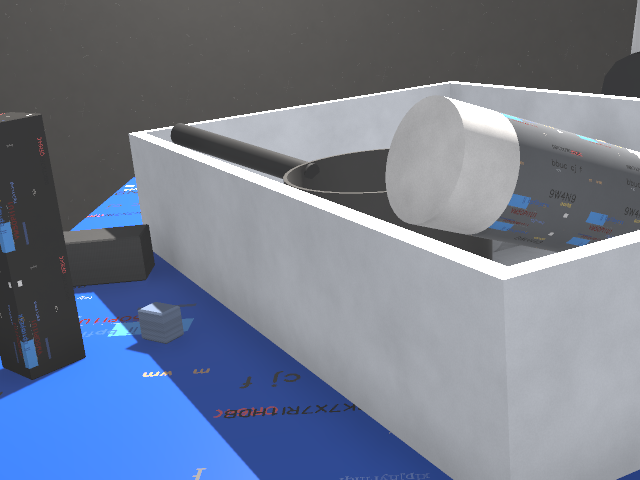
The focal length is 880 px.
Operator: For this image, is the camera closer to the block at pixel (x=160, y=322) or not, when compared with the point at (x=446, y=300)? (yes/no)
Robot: no
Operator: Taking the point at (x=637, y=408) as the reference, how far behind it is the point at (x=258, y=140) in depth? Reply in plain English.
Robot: 51.6 cm more distance.
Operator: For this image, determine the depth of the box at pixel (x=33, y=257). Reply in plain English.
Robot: Roughly 60.5 cm from the viewpoint.
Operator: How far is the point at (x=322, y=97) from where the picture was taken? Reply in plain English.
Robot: I'd estimate 322.3 cm.
